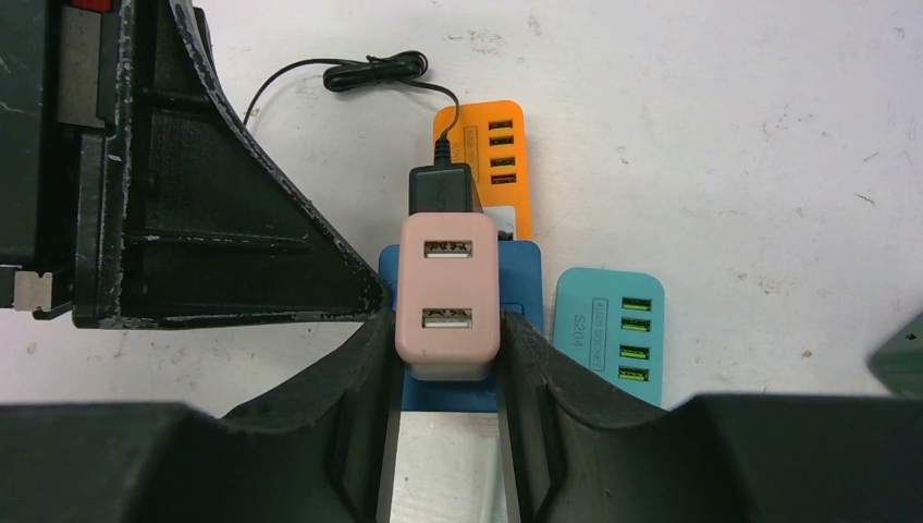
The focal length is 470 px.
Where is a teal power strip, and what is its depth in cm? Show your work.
Pixel: (606, 332)
Endpoints: (553, 332), (663, 339)
Size in the image = sqrt((663 - 553)**2 + (339 - 332)**2) = 110 px
Real size ~ 4.9 cm
Depth = focal length * real size / size in the image = 470 * 4.9 / 110 = 20.9 cm
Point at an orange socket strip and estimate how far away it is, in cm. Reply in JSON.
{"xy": [489, 133], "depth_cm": 25.0}
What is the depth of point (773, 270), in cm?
24.0
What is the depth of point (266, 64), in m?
0.323
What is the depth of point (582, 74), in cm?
28.7
